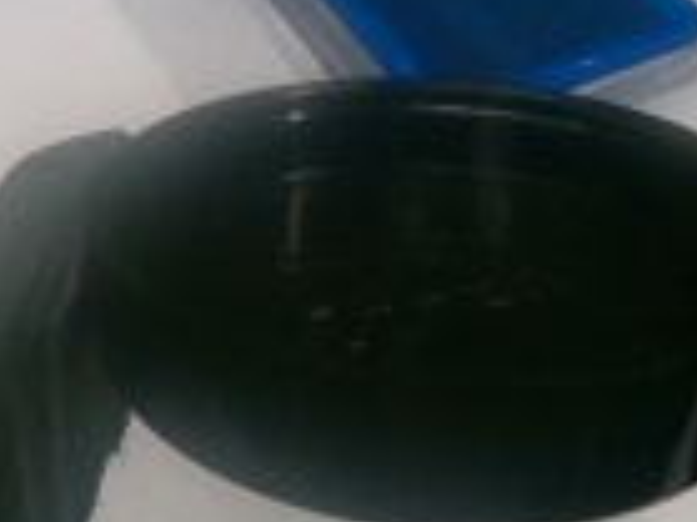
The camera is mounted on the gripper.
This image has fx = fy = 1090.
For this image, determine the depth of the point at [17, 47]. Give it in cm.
22.7 cm.
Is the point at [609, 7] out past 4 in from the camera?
Yes.
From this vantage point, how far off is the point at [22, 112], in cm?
21.6 cm.
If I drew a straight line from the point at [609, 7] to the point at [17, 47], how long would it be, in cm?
13.5 cm.
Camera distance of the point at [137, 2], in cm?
24.4 cm.
